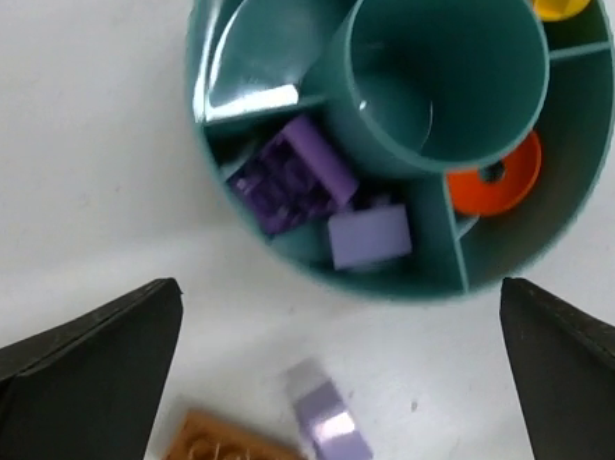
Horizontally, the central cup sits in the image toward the right.
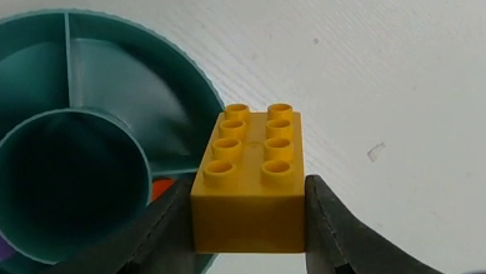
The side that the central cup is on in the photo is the left.
